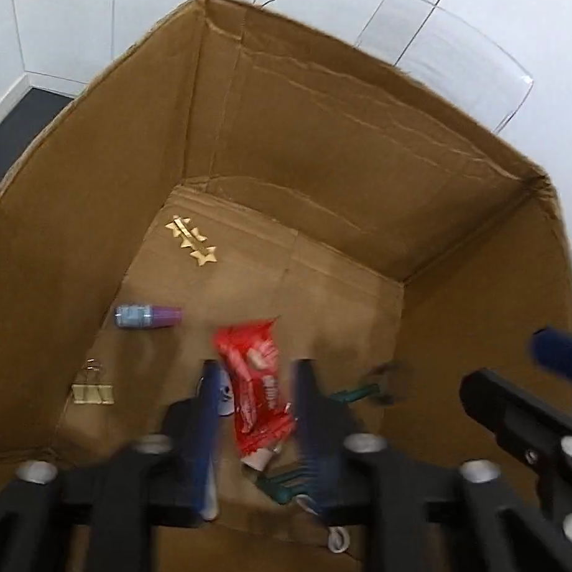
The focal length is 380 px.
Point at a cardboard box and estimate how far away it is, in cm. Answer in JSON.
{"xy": [360, 213], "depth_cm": 33.6}
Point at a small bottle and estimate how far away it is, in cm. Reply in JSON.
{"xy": [129, 317], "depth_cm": 29.4}
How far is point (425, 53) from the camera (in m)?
0.837
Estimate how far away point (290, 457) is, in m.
0.294
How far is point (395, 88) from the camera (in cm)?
21.6
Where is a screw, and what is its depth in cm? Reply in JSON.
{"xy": [481, 471], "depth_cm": 6.2}
